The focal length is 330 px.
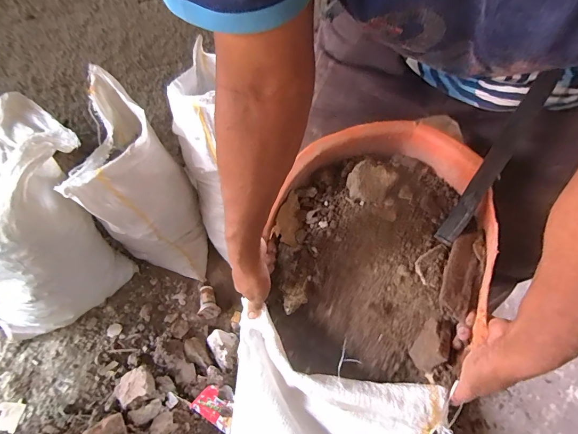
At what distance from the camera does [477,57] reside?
0.830 feet

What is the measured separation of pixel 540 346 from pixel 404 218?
8.66 inches

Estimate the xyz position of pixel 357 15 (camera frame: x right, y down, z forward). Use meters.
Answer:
(0.047, -0.145, 0.248)

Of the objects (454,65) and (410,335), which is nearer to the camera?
(454,65)

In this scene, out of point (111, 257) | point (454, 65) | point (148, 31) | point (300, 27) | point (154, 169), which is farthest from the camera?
point (148, 31)

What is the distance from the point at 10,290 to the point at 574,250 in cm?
93.6

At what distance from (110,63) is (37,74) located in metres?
0.219

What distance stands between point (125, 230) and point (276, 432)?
54.8cm

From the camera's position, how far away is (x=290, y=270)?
0.561 m

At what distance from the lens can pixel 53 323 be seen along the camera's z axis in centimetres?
76.5

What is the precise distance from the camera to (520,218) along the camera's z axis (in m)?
0.571

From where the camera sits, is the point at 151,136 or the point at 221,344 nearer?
the point at 151,136

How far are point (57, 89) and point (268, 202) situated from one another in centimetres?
102.0

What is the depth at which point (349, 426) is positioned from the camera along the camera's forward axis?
52.6 centimetres

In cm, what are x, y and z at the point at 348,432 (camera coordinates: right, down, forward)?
(8.8, 33.2, 52.9)

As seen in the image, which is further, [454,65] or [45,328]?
[45,328]

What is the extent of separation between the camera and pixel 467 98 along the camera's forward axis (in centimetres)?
48.5

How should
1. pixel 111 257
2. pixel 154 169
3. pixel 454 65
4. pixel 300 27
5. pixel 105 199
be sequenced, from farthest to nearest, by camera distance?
pixel 111 257, pixel 154 169, pixel 105 199, pixel 454 65, pixel 300 27

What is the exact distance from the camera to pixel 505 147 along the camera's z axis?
1.456ft

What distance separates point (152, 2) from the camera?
95.5 centimetres

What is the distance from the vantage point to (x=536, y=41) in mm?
209

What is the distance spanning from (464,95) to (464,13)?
0.290 m

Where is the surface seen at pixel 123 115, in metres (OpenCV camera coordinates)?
(-0.446, -0.270, 0.851)
